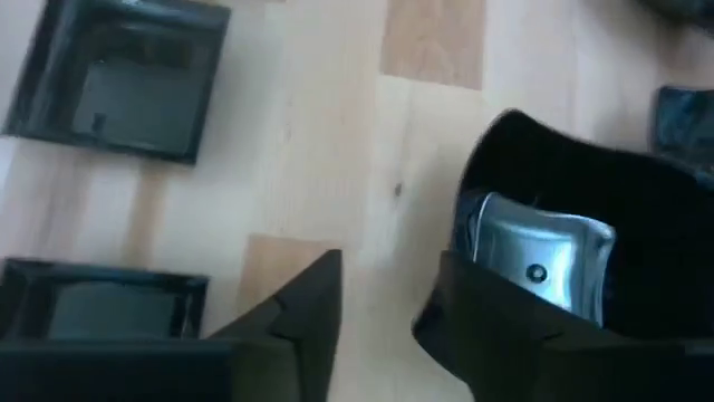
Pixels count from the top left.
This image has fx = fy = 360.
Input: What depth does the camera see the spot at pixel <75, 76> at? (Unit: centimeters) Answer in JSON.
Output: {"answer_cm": 13}
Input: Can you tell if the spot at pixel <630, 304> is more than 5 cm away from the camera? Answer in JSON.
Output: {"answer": true}
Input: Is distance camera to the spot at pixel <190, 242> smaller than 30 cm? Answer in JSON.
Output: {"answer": true}
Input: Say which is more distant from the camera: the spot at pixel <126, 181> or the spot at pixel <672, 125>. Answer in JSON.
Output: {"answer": "spot at pixel <672, 125>"}
